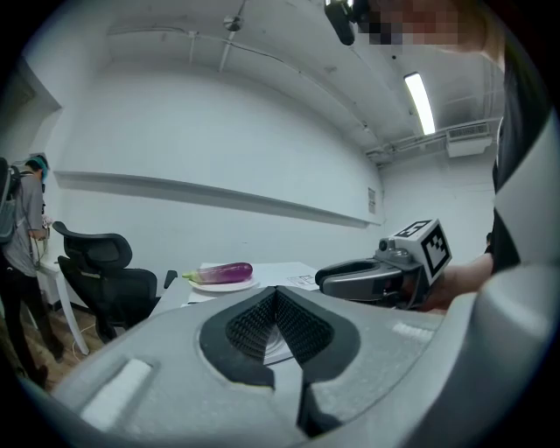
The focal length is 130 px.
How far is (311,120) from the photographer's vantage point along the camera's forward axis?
1719mm

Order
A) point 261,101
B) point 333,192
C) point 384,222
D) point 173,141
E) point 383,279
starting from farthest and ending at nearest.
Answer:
point 384,222 → point 333,192 → point 261,101 → point 173,141 → point 383,279

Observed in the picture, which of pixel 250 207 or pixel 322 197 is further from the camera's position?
pixel 322 197

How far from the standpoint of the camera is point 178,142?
3.024 feet

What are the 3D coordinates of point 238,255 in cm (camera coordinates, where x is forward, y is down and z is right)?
(134.0, 34.4, -42.2)

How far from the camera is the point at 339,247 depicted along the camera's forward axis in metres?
2.123

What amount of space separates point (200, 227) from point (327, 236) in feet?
5.671

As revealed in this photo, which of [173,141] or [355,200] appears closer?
[173,141]

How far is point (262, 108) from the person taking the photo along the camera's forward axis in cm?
132.7

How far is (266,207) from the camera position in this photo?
59.01 inches

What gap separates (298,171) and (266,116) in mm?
797

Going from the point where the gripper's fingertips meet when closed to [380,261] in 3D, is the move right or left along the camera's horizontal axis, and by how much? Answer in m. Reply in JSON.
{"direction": "right", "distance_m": 0.151}

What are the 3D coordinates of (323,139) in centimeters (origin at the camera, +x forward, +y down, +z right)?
(181.9, -130.6, 70.4)

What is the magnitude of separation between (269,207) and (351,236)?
1724 millimetres

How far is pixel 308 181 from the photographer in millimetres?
1634

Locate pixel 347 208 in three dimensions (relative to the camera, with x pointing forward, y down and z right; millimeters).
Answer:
(2061, -232, 1162)

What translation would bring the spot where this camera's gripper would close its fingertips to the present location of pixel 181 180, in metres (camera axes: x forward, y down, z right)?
(0.856, -0.416, -0.845)

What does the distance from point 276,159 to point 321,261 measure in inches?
61.36

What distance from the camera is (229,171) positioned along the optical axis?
1.167m

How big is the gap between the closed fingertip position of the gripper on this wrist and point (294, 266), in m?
0.447

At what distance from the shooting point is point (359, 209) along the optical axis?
2260 millimetres

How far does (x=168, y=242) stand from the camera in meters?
1.020

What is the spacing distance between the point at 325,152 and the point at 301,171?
2.181 ft

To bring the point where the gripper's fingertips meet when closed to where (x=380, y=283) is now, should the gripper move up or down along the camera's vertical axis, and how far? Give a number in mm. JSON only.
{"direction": "down", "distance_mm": 20}

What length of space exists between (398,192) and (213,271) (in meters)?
3.880

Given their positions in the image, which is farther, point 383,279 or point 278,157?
point 278,157

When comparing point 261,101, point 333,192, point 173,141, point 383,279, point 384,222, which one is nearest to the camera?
point 383,279
